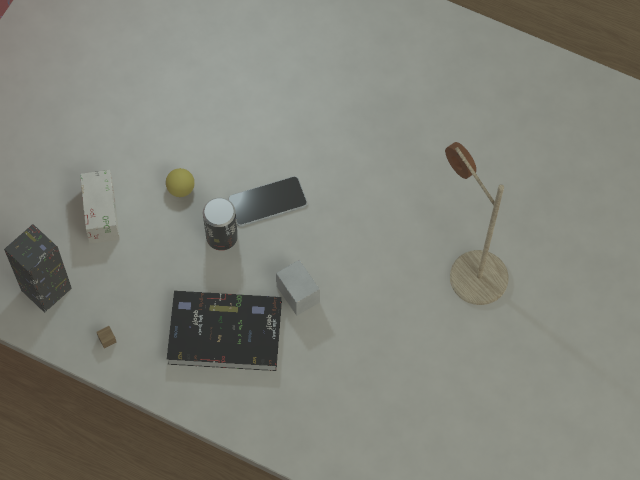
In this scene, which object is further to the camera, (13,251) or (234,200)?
(234,200)

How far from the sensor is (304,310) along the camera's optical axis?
322.7 cm

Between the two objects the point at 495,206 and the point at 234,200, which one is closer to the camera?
the point at 495,206

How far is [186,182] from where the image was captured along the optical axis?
3294 mm

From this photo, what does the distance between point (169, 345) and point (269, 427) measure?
259mm

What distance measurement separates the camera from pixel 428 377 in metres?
3.174

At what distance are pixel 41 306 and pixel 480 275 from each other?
2.925 feet

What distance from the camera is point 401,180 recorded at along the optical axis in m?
3.360

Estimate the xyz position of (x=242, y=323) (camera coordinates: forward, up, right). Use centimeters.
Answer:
(318.9, -16.8, -15.6)

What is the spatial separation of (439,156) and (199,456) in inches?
42.27

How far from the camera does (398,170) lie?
337.0 centimetres

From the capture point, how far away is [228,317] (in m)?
3.194

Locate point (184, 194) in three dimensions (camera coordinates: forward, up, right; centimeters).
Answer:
(330.6, 9.5, -28.2)

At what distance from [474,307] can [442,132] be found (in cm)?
41.0

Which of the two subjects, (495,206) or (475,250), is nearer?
(495,206)

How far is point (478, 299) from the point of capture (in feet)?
10.601

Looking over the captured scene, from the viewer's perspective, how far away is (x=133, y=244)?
10.804 feet
